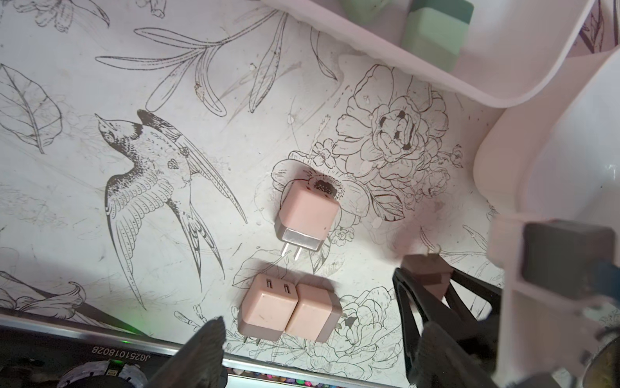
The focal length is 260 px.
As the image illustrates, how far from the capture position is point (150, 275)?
0.228 meters

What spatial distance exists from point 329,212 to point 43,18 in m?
0.214

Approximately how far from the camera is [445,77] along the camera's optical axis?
6.16 inches

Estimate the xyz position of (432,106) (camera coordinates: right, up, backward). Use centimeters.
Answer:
(11.3, 7.6, -23.4)

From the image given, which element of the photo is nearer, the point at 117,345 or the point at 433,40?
the point at 433,40

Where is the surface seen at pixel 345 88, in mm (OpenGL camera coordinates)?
(29, 81, -213)

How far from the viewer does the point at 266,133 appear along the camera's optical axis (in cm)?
21.1

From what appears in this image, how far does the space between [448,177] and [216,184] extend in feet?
0.735

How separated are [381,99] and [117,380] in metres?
0.310

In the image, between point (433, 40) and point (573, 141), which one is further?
point (573, 141)

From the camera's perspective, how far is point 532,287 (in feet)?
0.442

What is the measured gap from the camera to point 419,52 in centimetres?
19.1

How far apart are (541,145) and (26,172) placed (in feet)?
1.208

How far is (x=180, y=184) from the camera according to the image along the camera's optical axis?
0.687 ft

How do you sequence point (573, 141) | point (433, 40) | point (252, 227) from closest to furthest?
point (433, 40) < point (252, 227) < point (573, 141)

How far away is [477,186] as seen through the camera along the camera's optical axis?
0.869ft

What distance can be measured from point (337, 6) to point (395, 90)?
7.8 centimetres

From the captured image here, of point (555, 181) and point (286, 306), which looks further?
point (555, 181)

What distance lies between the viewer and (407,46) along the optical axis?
19.5 cm

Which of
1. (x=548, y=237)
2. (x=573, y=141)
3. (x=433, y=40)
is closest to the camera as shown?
(x=548, y=237)

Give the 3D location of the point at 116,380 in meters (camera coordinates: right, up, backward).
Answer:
(-0.157, -0.143, -0.228)

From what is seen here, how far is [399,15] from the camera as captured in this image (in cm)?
19.9
